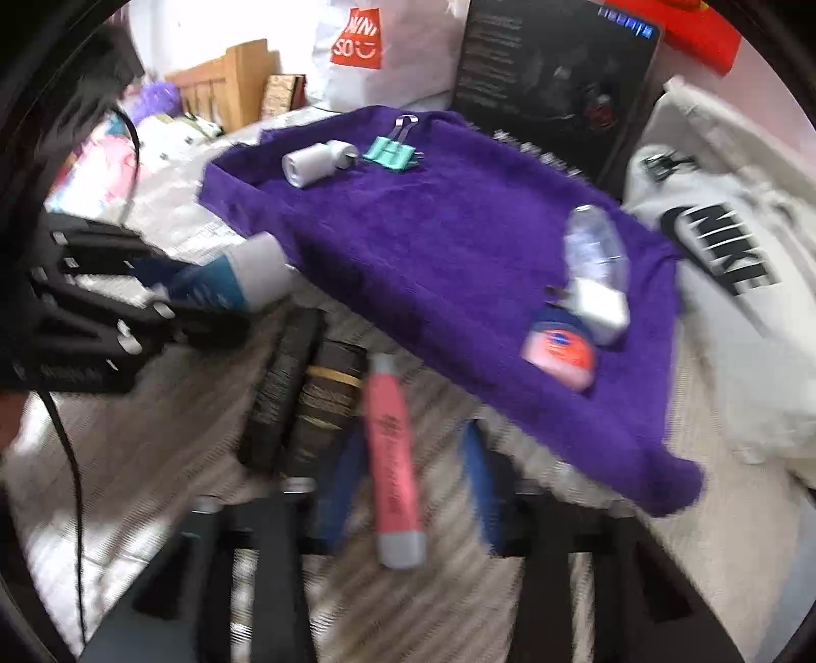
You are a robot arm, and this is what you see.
1. Set the gripper width for the pink pen: how wide is it, in centimetres? Answer in JSON.
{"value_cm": 1.5}
2. Please report the distance between the lens and the pink pen. (in centimetres) Answer in JSON.
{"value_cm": 9.5}
